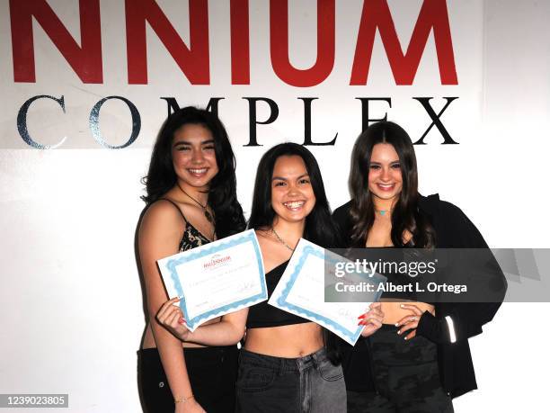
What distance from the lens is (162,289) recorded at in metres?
1.73

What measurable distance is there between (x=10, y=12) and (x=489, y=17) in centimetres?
277

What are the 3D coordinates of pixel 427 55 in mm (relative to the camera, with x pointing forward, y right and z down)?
(2545, 904, -896)

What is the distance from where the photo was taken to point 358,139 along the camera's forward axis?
2320mm

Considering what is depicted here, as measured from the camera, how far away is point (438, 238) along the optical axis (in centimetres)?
203

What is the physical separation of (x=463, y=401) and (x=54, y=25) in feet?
11.0

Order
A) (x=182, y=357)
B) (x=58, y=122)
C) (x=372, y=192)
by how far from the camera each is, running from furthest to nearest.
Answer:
(x=58, y=122) > (x=372, y=192) > (x=182, y=357)

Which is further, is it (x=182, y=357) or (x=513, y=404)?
(x=513, y=404)

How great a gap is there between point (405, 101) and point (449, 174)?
519mm

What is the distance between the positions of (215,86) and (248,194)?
2.18 feet

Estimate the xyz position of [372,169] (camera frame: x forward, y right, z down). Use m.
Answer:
(2.04, 0.46, -0.18)

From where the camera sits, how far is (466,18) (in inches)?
100.0

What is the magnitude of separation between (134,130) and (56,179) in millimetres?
544

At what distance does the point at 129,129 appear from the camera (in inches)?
98.7

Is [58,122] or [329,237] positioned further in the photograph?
[58,122]

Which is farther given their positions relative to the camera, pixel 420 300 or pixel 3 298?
pixel 3 298

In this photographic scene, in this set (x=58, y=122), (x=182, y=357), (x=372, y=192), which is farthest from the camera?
(x=58, y=122)

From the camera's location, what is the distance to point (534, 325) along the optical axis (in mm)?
2717

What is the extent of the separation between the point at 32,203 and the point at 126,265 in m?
0.65

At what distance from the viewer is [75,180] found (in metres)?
2.52

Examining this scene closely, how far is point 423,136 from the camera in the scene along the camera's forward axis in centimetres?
259

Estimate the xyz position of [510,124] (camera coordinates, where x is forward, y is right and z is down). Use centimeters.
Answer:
(262, 143, -50)

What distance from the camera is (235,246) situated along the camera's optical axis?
173 cm
